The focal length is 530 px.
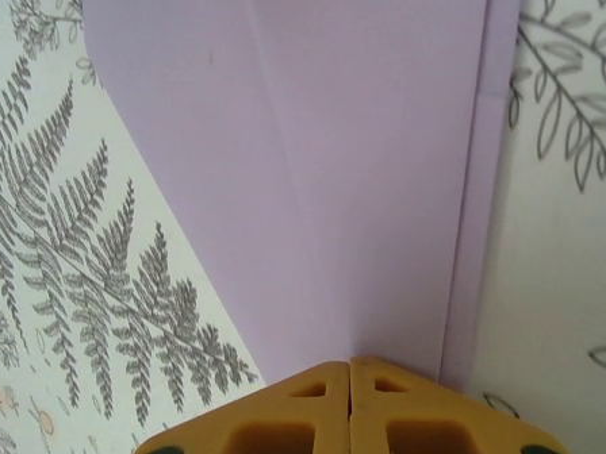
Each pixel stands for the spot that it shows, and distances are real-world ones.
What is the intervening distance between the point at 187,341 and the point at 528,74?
0.096 meters

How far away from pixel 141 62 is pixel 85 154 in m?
0.035

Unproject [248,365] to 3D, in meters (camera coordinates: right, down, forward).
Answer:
(-0.011, 0.029, 0.117)

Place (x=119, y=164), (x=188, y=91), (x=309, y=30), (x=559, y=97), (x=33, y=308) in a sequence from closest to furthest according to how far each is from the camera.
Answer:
(x=559, y=97), (x=309, y=30), (x=188, y=91), (x=119, y=164), (x=33, y=308)

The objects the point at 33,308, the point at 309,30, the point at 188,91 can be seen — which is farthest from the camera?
the point at 33,308

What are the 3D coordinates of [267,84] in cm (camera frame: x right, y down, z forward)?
(-0.6, -2.5, 9.3)

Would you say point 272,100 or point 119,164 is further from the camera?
point 119,164

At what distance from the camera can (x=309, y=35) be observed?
84 millimetres

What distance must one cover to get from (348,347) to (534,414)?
33mm

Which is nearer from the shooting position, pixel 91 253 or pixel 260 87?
pixel 260 87

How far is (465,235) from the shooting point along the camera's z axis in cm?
7.6

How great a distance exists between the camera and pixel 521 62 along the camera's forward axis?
6.5 centimetres

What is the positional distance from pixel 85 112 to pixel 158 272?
43mm

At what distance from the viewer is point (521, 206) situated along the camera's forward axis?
7.0cm

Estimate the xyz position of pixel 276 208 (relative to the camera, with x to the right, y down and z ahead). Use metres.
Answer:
(-0.005, -0.003, 0.099)

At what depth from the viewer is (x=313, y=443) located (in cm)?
7.2

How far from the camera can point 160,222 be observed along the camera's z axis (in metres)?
0.124

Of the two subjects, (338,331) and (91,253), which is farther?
(91,253)

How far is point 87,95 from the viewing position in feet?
0.429

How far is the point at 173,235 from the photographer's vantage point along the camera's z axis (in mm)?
122

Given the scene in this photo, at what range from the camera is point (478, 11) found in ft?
0.217

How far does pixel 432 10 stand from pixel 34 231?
141 millimetres

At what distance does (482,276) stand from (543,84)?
0.028 m
